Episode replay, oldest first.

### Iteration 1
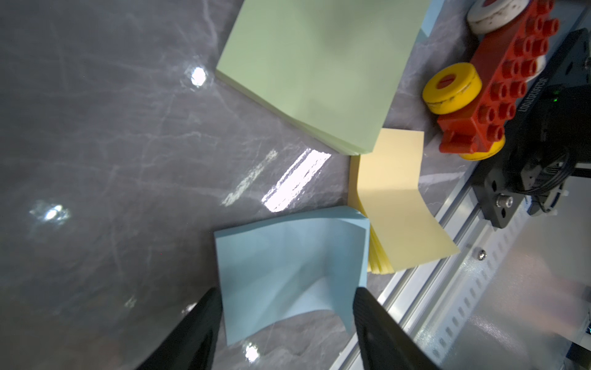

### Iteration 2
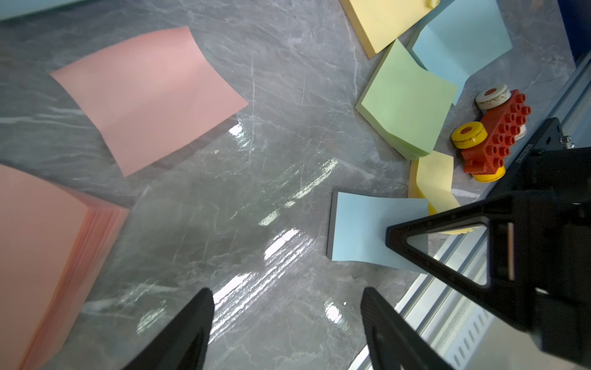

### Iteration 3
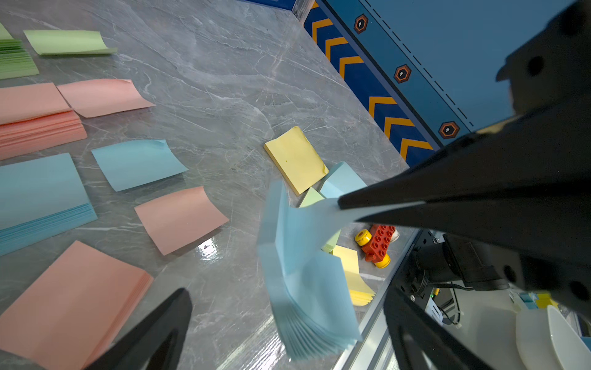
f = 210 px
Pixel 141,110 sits 11.4 inches from the camera.
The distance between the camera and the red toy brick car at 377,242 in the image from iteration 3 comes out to 13.9 inches.
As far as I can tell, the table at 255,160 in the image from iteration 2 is 6.0 inches from the camera.
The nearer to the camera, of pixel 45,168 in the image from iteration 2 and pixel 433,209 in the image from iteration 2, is pixel 45,168 in the image from iteration 2.
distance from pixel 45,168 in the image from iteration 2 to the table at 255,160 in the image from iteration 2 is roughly 4.5 inches
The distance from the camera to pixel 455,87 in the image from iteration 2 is 7.8 inches.
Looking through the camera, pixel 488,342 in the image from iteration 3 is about 16.5 inches away.
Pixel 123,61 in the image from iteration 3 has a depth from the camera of 12.2 inches.
